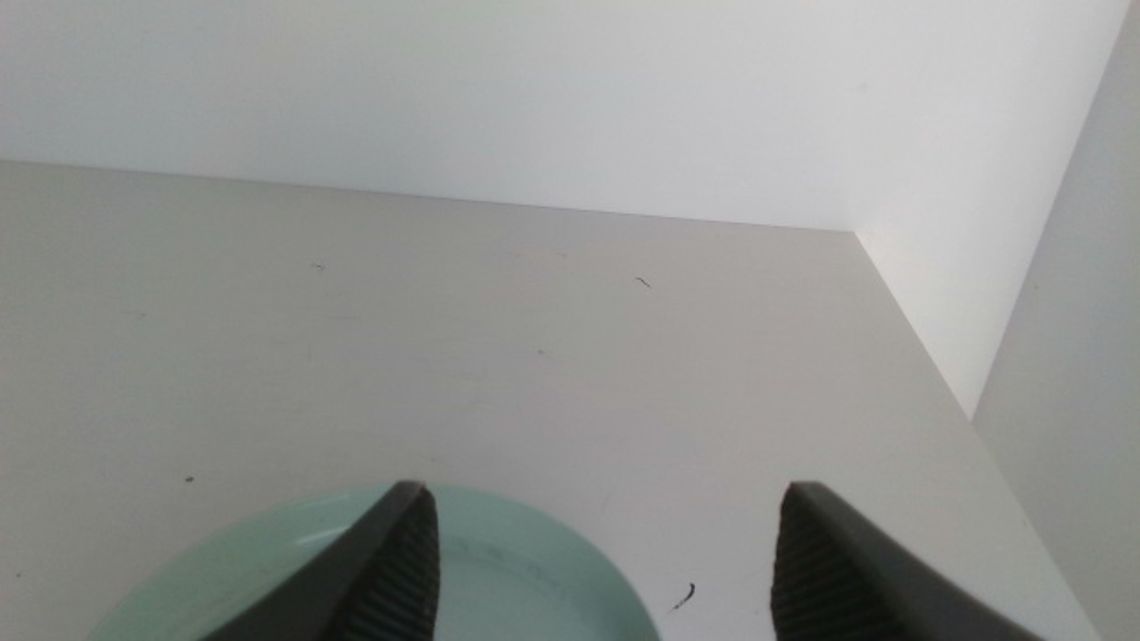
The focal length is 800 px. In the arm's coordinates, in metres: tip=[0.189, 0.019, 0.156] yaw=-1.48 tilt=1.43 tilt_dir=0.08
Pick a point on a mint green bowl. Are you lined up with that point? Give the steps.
Mint green bowl: at (531, 584)
Going straight down, the gripper lands: below the image
Gap right in the image: about -0.012 m
Gap up in the image: about 0.135 m
Image right, in the arm's axes = (cos(yaw), sin(yaw)) = (cos(-1.48), sin(-1.48)) = (0.091, -0.996)
Image up, in the arm's axes = (-sin(yaw), cos(yaw)) = (0.996, 0.091)
Move = gap right * image right + gap up * image up = -0.012 * (0.091, -0.996) + 0.135 * (0.996, 0.091) = (0.133, 0.024) m
Goal = tip + move = (0.189, 0.019) + (0.133, 0.024) = (0.322, 0.043) m
Distance to move = sqrt(0.133^2 + 0.024^2) = 0.135 m
Lined up (within 0.02 m)? 0.135 >= 0.02, so no
